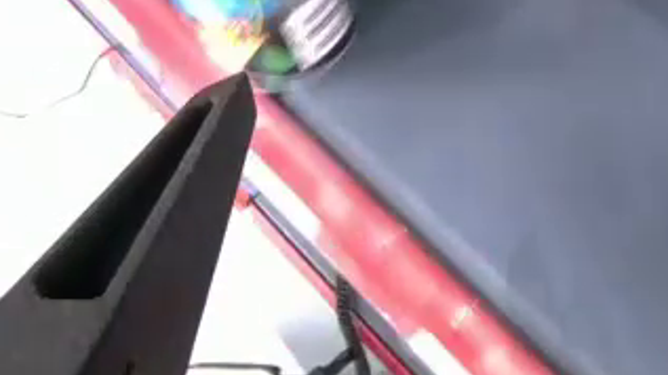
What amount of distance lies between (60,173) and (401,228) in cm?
127.7

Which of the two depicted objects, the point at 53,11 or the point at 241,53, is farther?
the point at 53,11

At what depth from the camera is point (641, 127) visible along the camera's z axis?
0.825 feet

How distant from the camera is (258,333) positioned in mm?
1203

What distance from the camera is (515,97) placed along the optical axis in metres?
0.27

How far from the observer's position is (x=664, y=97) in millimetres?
254

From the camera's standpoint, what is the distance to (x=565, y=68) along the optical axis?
0.27 m

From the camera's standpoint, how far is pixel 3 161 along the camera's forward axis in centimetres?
147.1

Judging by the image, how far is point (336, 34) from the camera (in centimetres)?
26.4

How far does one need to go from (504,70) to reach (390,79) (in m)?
0.05

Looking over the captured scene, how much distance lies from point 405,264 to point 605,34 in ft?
0.41

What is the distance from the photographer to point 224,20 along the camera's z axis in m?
0.24

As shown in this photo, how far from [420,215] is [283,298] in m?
0.97

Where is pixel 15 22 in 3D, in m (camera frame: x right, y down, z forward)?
(-0.643, -0.347, 1.546)

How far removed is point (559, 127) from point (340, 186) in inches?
3.47

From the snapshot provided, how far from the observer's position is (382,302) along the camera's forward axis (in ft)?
0.89

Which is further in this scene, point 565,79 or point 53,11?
point 53,11

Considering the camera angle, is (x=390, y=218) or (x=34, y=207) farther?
(x=34, y=207)

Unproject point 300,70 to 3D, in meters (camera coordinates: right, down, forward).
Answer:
(-0.012, -0.045, 0.269)

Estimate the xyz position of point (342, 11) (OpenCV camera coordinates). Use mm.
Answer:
(4, -66, 261)

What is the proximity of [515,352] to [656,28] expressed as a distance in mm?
146
